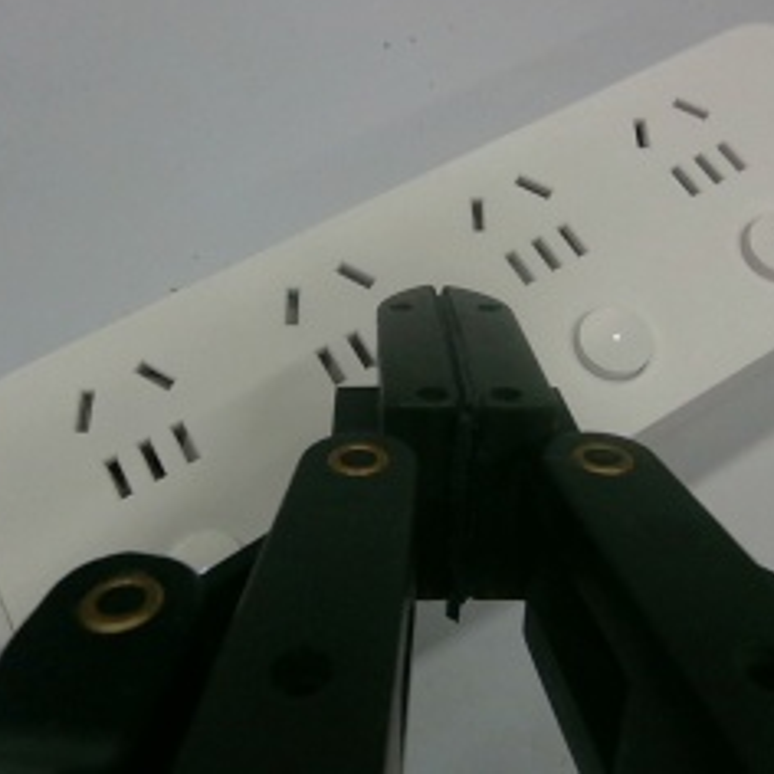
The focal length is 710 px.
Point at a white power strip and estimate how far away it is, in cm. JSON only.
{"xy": [703, 208], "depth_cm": 14.6}
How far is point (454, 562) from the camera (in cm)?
8.6
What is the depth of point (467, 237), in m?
0.142
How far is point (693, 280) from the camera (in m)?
0.140
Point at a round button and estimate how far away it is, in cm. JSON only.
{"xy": [611, 332], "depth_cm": 13.4}
